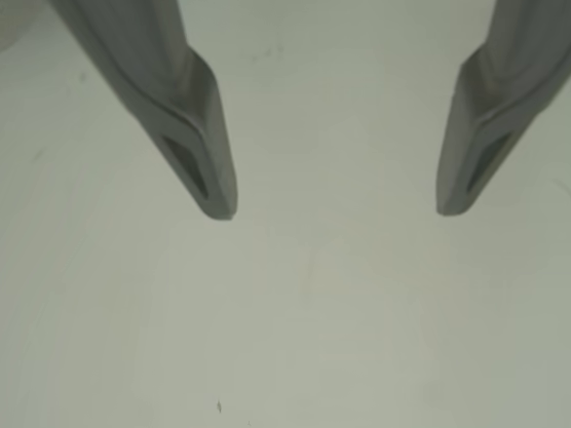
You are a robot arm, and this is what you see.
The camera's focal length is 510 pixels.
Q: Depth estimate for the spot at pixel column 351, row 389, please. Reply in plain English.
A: Maybe 45.3 centimetres.
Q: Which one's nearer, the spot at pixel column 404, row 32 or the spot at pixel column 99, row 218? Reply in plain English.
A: Pretty sure it's the spot at pixel column 99, row 218.
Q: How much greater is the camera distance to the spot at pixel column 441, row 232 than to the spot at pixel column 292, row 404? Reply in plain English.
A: 7.4 centimetres, approximately.
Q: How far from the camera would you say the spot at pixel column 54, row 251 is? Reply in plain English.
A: Approximately 45.7 centimetres.
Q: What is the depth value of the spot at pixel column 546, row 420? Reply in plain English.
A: Its depth is about 46.6 centimetres.
